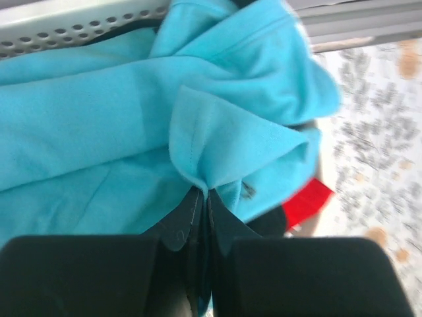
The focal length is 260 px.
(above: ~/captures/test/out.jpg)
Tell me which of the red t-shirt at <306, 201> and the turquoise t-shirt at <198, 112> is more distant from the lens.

The red t-shirt.

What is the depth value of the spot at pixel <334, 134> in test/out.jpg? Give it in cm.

29.7 cm.

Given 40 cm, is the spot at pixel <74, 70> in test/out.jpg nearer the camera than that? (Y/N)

Y.

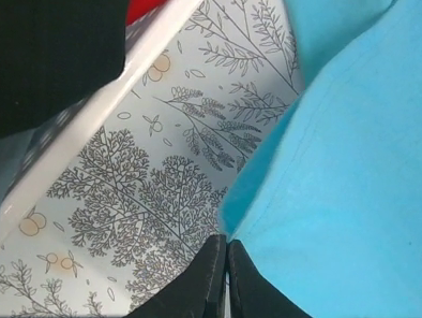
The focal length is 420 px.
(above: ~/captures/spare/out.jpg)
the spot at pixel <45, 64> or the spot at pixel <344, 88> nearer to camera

The spot at pixel <45, 64>.

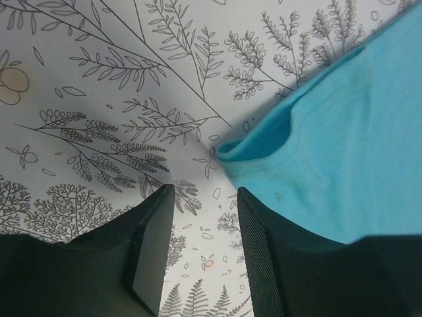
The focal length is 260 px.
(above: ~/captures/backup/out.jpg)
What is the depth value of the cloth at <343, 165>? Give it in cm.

18.8 cm.

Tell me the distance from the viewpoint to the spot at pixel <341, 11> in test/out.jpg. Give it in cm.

29.1 cm.

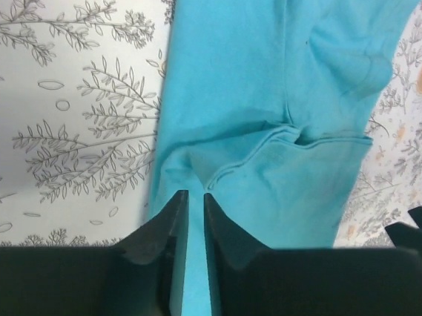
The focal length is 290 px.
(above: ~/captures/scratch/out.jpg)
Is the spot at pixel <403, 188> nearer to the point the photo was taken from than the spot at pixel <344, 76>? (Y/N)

N.

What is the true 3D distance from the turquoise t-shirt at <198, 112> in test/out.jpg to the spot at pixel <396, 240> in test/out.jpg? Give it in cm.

35.6 cm.

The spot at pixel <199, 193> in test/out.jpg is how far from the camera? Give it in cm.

12.8 cm.

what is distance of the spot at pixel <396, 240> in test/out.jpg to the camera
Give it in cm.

34.1 cm.

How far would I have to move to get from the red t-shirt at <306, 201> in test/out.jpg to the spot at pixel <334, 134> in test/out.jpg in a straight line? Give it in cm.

13.4 cm.

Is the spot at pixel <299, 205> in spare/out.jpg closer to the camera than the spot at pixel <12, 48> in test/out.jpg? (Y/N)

N.

